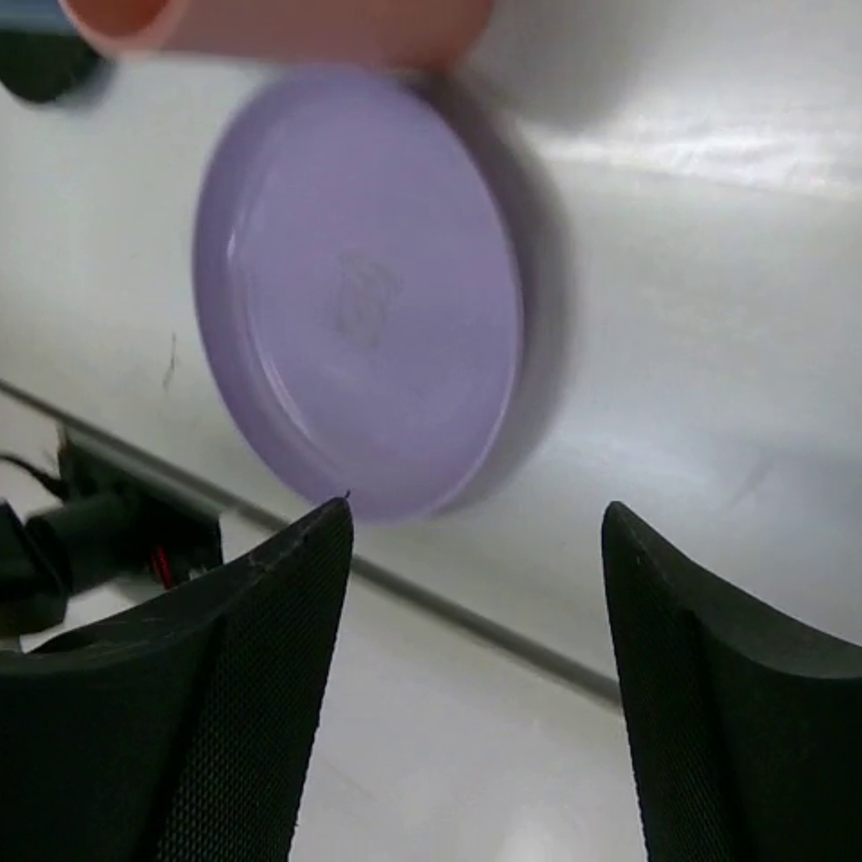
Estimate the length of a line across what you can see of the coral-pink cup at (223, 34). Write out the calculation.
True size ≈ 13.3 cm
Edge pixels: (81, 34), (480, 34)
Size in the image = 480 - 81 = 399 px
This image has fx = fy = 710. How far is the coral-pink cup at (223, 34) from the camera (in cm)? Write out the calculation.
Depth = focal length × true size / size in the image = 710 × 13.3 / 399 = 23.7 cm
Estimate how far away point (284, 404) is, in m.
0.38
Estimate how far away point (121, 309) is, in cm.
45.3
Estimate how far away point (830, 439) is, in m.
0.23
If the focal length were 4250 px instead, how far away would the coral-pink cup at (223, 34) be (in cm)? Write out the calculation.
Depth = focal length × true size / size in the image = 4250 × 13.3 / 399 = 141.7 cm
